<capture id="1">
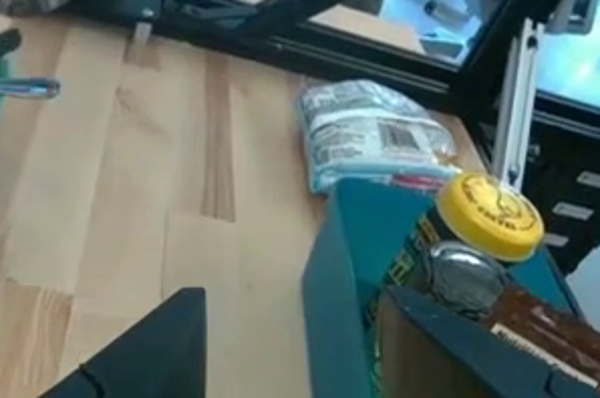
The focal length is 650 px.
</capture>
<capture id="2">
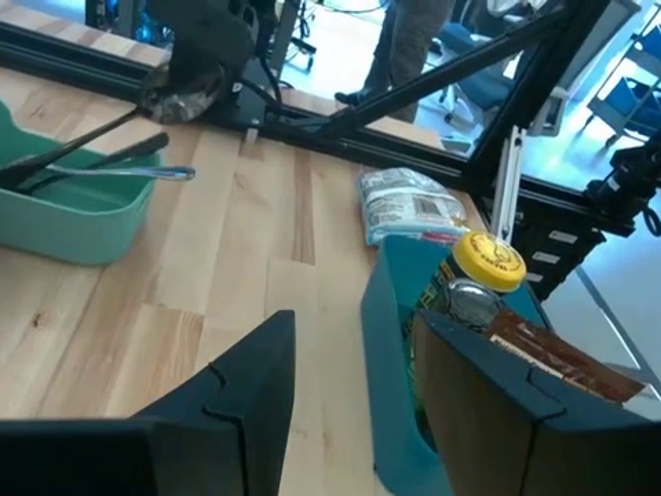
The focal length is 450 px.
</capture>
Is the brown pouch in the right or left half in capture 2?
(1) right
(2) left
(1)
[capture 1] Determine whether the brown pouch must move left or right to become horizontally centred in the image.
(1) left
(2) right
(1)
